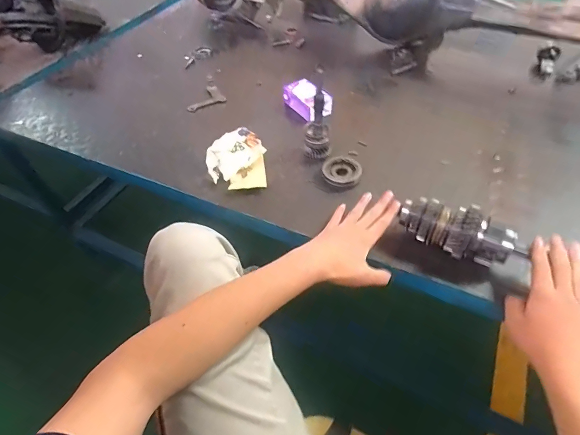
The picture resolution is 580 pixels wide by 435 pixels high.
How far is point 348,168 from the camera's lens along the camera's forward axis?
655mm

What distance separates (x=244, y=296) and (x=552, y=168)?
60.6cm

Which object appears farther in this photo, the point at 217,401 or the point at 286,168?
the point at 286,168

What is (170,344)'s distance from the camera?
364mm

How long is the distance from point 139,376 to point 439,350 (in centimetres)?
61.3

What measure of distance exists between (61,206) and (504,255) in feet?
4.709

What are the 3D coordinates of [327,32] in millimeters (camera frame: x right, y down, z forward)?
(126, -627, 1180)

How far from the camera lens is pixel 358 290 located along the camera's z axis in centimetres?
81.9

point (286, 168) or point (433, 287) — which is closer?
point (433, 287)

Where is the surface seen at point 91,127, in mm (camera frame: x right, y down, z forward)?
(-463, -210, 795)

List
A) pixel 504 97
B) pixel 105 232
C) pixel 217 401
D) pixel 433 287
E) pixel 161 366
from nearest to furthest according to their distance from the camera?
1. pixel 161 366
2. pixel 217 401
3. pixel 433 287
4. pixel 504 97
5. pixel 105 232

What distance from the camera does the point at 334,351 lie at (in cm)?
80.5

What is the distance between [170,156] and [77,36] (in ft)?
2.497

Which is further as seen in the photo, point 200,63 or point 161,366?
point 200,63

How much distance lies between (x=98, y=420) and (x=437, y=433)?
63.7 cm

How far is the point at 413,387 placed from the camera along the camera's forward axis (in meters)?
0.741

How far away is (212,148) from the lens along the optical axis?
66.6 cm

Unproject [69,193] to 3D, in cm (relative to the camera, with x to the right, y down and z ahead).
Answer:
(-83.6, -9.1, 129.3)

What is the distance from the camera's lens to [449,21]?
83.0cm

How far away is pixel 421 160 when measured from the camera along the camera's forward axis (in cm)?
82.6

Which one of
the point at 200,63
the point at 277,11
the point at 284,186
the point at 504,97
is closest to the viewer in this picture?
the point at 284,186

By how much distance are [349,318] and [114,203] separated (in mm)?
972

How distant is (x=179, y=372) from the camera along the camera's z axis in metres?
0.365
